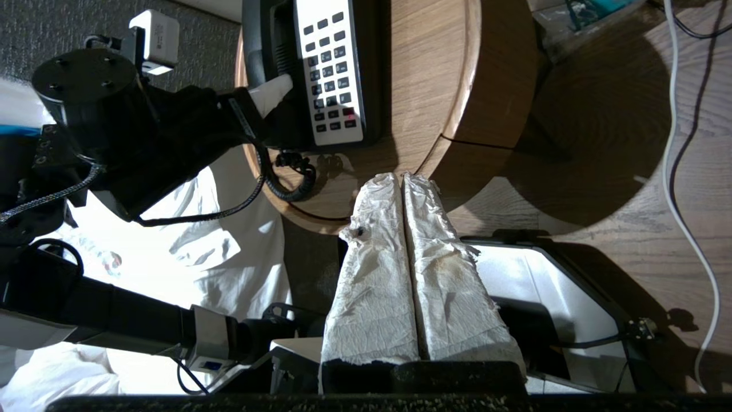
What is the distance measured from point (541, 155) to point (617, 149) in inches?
5.77

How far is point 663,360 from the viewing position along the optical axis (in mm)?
720

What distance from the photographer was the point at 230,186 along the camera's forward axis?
2.839 feet

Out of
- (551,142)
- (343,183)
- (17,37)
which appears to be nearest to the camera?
(343,183)

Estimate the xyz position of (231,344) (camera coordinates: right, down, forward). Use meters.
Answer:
(-0.245, 0.247, 0.644)

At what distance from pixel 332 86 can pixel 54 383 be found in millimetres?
1331

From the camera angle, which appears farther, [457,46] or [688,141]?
[688,141]

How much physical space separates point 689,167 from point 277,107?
0.743 metres

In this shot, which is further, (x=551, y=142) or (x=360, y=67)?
(x=551, y=142)

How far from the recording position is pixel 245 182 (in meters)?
0.894

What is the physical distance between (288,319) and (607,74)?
32.32 inches

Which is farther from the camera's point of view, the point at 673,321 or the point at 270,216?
the point at 270,216

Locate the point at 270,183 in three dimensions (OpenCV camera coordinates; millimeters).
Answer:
(-140, -30, 521)

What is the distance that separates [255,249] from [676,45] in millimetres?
954

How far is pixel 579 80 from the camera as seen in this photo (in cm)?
77.7

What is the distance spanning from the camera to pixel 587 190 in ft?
2.576

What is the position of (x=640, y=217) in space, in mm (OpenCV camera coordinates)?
(541, 25, 727)

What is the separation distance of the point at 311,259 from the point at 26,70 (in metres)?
0.708

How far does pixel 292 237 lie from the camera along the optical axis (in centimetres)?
99.5

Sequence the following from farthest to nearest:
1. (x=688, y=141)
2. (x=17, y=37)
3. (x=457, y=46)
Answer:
(x=688, y=141), (x=17, y=37), (x=457, y=46)

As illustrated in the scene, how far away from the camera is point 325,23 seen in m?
0.365

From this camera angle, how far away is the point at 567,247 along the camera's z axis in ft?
2.693

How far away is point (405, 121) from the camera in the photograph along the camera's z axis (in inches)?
14.78
